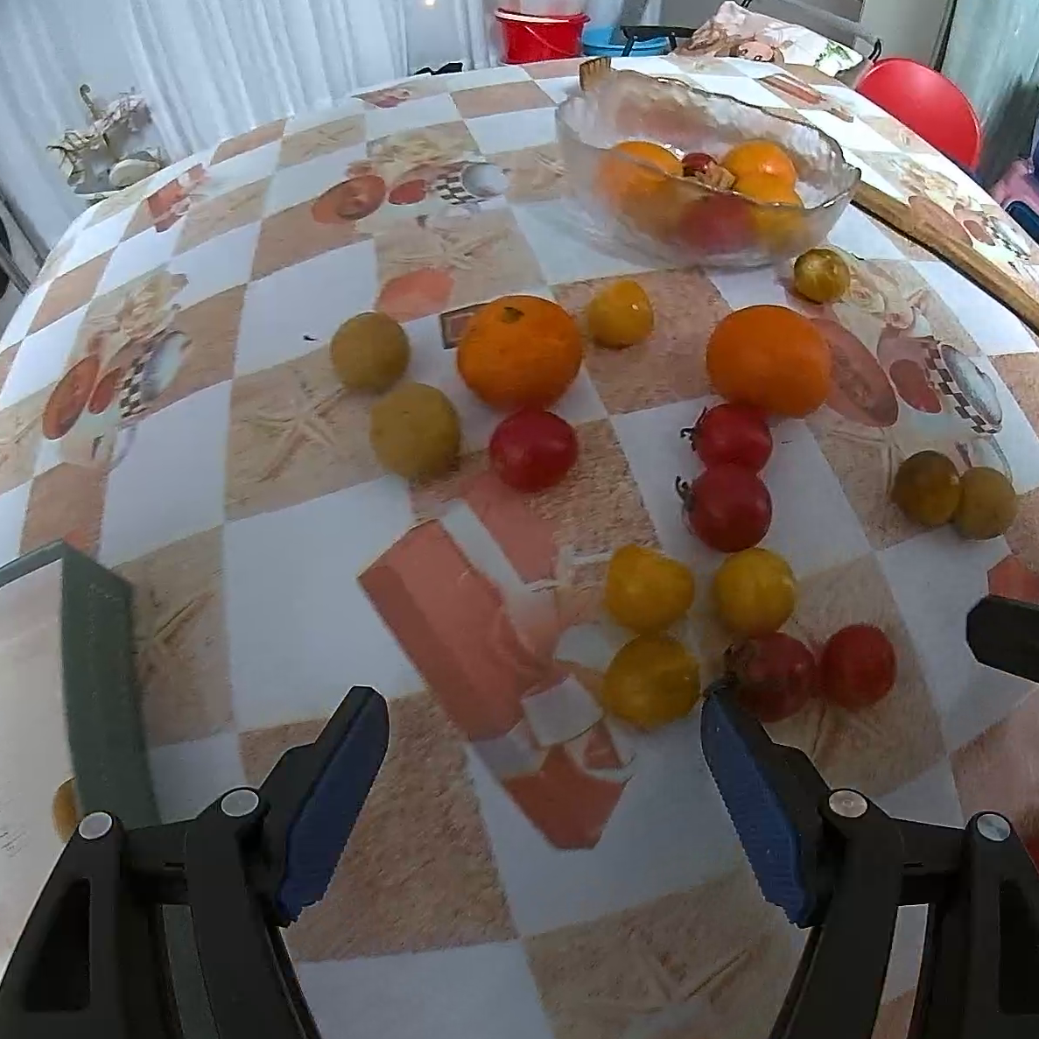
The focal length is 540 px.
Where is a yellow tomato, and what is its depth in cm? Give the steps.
Pixel: (650, 682)
Edge pixels: (624, 722), (681, 642)
Span in pixels = √((681 − 624)² + (722 − 642)²) = 98 px
Actual span ≈ 2.2 cm
Distance = focal length × actual span / span in pixels = 540 × 2.2 / 98 = 12.1 cm
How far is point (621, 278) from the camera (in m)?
0.187
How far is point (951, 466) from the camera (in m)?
0.129
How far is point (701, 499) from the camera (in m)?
0.132
